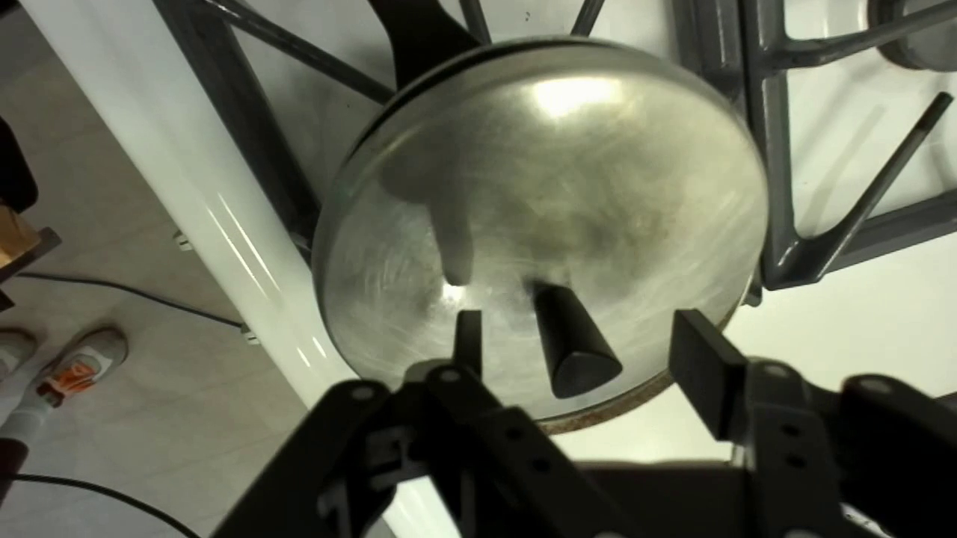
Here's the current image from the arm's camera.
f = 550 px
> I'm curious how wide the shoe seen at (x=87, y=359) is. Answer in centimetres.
11.6
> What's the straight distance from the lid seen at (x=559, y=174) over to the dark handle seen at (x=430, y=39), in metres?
0.064
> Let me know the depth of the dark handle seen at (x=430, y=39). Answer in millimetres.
173
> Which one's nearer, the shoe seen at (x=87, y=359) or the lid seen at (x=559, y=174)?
lid
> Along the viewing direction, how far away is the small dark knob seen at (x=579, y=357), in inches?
5.9
